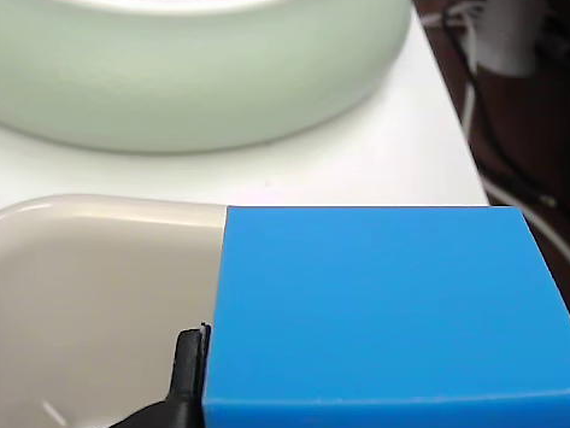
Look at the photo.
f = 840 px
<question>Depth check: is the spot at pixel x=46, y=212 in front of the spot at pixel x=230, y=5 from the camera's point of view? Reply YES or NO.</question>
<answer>YES</answer>
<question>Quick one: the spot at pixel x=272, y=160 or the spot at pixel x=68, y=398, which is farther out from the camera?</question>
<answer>The spot at pixel x=272, y=160</answer>
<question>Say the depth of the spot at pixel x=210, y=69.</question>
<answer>43.2 centimetres</answer>
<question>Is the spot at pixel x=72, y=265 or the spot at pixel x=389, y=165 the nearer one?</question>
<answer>The spot at pixel x=72, y=265</answer>
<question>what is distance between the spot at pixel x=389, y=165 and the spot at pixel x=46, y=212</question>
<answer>25.0 centimetres</answer>
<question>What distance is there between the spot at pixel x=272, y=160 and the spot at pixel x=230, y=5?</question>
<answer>9.2 centimetres</answer>
